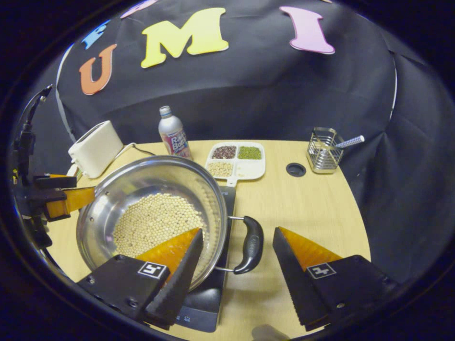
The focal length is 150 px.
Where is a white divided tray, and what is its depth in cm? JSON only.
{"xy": [236, 161], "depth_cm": 40.0}
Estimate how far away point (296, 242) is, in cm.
10.8
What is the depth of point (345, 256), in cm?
18.6
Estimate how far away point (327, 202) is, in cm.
28.6
